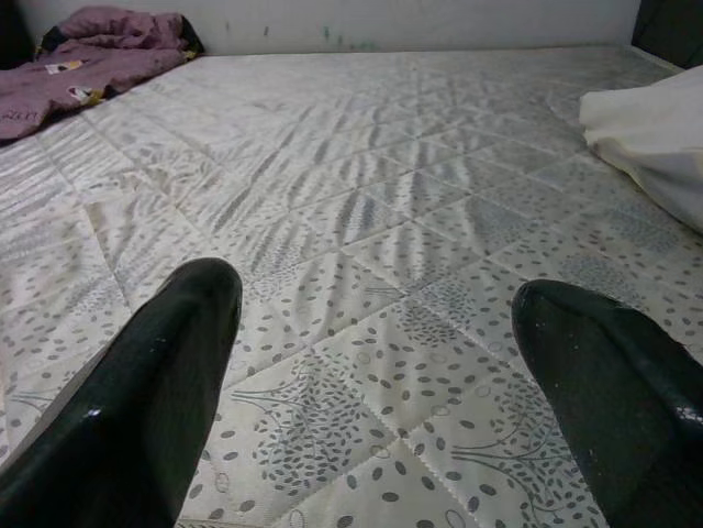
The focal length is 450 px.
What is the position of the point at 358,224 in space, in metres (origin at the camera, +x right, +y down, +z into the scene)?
(0.006, -0.041, 0.492)

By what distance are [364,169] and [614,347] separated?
1.842 ft

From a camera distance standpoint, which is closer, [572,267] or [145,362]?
[145,362]

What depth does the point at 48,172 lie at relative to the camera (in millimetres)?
675

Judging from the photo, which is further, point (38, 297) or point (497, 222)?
point (497, 222)

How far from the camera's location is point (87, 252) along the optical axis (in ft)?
1.552

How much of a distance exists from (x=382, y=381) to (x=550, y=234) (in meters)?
0.263

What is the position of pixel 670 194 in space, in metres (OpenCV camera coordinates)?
(0.331, -0.071, 0.463)

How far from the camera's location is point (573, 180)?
567mm

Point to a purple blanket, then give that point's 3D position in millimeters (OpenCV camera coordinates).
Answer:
(99, 50), at (-754, -631, 1323)

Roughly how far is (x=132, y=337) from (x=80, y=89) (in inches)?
45.31

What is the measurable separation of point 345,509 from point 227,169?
0.505 meters

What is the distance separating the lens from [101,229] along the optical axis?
515 millimetres

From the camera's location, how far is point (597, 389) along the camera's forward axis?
7.3cm

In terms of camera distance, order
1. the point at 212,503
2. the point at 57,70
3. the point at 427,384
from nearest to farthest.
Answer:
the point at 212,503 → the point at 427,384 → the point at 57,70

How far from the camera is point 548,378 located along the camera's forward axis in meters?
0.088

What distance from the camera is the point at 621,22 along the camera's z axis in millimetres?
1185

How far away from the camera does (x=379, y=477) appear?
0.842ft
